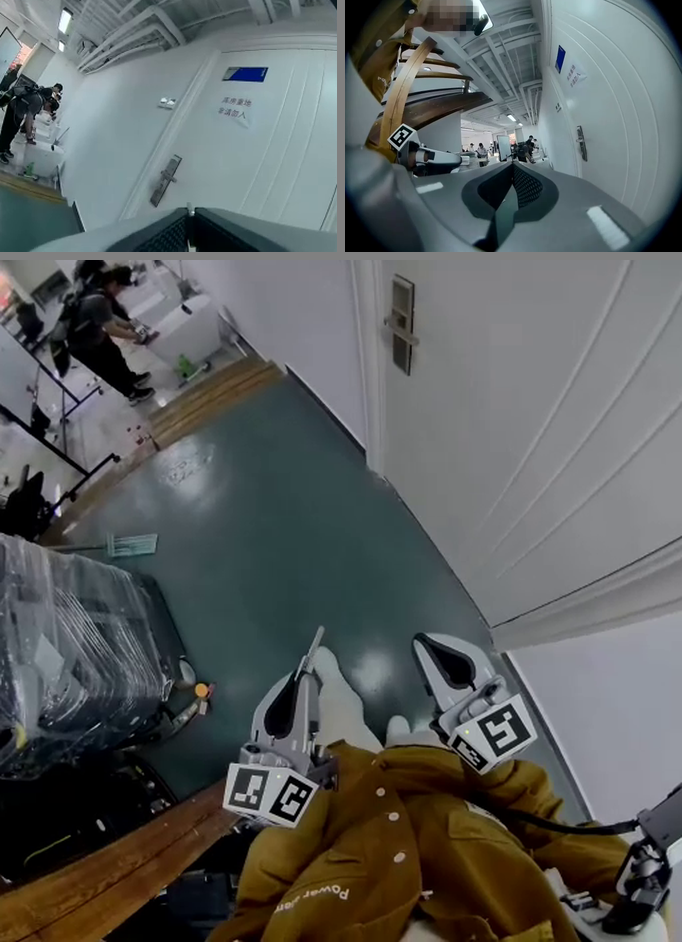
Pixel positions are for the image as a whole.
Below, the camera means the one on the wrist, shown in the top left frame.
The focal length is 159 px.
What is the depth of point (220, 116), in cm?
91.7
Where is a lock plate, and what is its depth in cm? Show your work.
Position in the image: (166, 180)
Edge pixels: (155, 206), (175, 156)
Apparent size = sqrt((175 - 155)**2 + (206 - 156)**2) = 54 px
Real size ~ 33.2 cm
Depth = focal length * real size / apparent size = 159 * 33.2 / 54 = 97.8 cm
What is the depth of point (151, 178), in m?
1.015
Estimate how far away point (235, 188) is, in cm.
68.7
